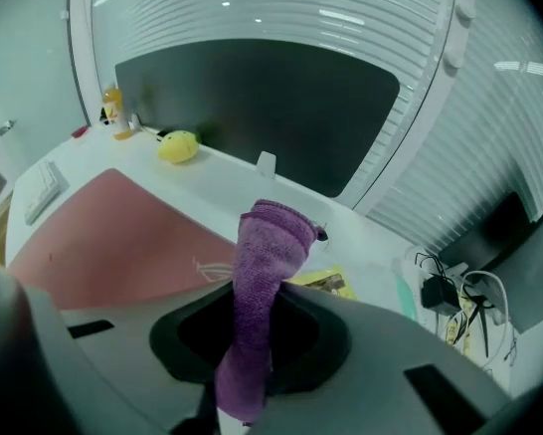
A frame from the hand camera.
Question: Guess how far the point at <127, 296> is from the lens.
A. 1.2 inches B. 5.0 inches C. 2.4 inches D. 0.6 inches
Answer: B. 5.0 inches

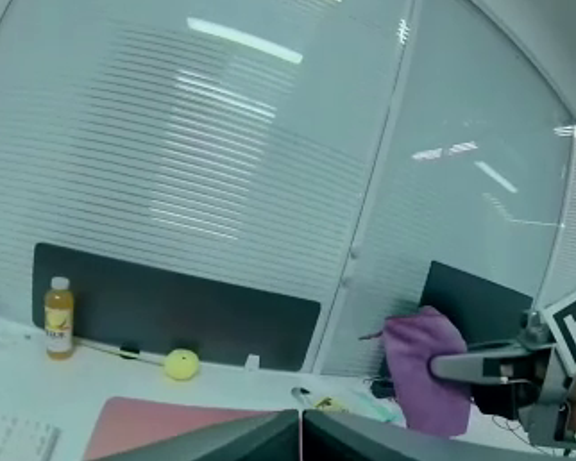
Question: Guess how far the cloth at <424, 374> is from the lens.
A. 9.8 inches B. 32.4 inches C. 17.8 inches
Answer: A. 9.8 inches

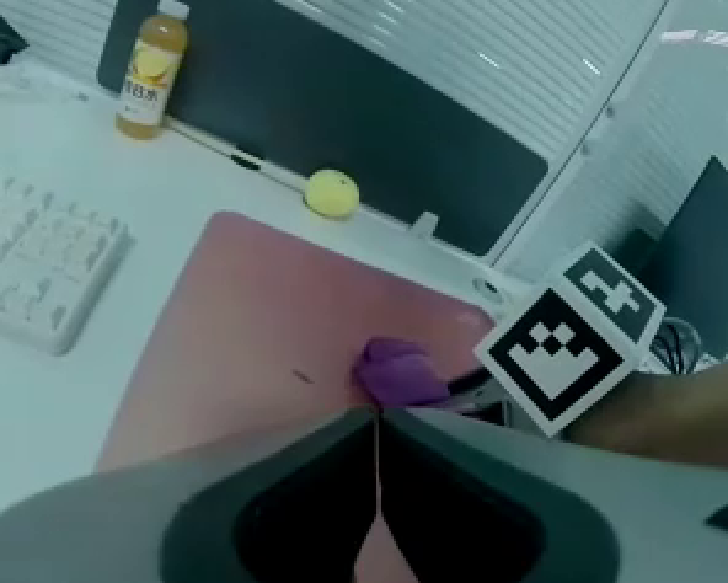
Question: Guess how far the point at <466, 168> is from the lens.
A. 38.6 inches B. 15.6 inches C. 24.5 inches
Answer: C. 24.5 inches

